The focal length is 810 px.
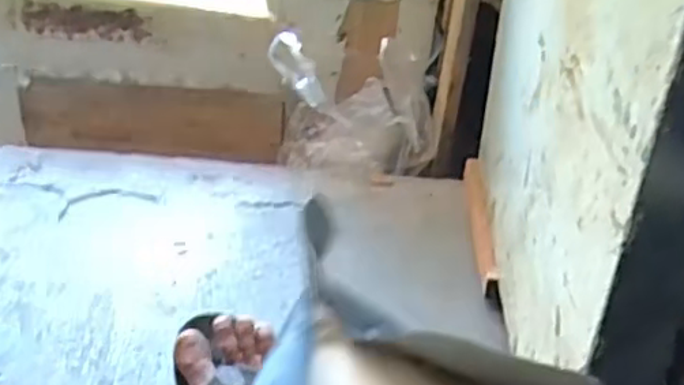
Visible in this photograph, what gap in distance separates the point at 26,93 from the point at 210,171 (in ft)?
1.22

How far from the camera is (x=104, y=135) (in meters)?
1.37

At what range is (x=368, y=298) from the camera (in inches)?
37.71

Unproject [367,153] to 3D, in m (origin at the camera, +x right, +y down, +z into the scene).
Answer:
(0.038, -0.058, 1.218)

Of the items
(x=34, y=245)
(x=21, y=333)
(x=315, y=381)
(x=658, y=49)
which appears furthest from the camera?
(x=34, y=245)

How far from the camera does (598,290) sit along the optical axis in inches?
21.68

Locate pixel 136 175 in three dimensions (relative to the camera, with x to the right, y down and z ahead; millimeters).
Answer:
(-289, -24, 1145)

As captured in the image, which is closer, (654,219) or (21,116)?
(654,219)

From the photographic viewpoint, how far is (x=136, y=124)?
137.3cm

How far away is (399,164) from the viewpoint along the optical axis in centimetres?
122.5

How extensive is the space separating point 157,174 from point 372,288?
37.7 centimetres

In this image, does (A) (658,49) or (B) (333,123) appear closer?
(A) (658,49)

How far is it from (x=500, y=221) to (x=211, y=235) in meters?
0.36

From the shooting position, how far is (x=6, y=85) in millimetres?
1295

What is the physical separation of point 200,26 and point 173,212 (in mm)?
355

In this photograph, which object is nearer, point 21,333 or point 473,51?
point 21,333

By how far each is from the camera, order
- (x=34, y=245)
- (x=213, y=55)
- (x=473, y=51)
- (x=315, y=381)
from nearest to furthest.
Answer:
1. (x=315, y=381)
2. (x=34, y=245)
3. (x=473, y=51)
4. (x=213, y=55)

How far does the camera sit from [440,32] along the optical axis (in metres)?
1.18

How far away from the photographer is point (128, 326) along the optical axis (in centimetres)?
90.0

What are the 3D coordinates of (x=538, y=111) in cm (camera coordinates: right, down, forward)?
(18.7, -7.7, 77.5)

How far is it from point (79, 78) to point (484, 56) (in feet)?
2.12

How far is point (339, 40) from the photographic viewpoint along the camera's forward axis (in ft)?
3.91

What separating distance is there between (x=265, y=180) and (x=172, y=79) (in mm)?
275
